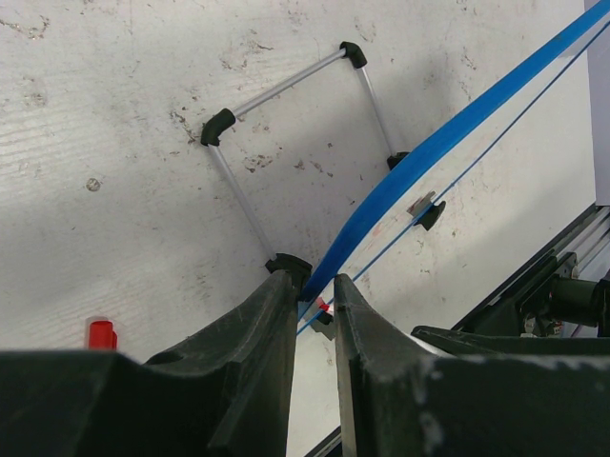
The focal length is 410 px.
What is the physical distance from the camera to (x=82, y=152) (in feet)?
0.71

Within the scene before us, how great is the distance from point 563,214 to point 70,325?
2.143 feet

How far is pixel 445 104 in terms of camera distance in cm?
40.6

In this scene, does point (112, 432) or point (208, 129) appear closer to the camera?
point (112, 432)

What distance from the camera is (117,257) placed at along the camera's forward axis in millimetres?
230

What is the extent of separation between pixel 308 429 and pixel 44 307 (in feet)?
0.68

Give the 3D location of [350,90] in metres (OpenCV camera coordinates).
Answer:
(0.037, -0.110, 0.328)

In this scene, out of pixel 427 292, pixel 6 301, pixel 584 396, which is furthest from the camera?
pixel 427 292

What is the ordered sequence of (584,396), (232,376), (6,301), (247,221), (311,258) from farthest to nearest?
(311,258) > (247,221) > (6,301) > (232,376) > (584,396)

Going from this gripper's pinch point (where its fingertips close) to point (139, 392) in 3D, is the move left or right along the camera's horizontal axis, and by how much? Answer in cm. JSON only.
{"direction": "left", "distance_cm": 1.8}

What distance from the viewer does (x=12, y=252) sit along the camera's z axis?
20.2cm

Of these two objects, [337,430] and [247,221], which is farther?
[337,430]

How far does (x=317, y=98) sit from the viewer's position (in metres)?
0.31

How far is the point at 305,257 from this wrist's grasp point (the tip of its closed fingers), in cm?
16.0

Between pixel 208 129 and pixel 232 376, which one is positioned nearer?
pixel 232 376

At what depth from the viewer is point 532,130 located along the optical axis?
1.730 feet

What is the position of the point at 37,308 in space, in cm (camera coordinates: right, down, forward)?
(-13.2, 4.0, 20.9)

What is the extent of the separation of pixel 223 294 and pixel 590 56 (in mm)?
764

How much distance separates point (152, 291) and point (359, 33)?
25.0 centimetres

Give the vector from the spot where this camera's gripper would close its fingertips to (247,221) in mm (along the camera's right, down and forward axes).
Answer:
(-41, -24, 129)

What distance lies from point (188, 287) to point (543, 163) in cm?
51.9

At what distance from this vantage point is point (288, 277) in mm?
134

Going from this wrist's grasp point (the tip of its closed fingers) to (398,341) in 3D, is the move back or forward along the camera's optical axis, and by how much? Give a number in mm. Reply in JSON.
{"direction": "back", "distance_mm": 67}

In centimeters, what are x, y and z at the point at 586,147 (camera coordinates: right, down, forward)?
(46.7, -13.5, 65.5)

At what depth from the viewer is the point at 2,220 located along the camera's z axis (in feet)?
0.65

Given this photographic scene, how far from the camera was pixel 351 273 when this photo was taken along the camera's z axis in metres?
0.34

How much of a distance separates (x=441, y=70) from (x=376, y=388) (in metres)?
0.42
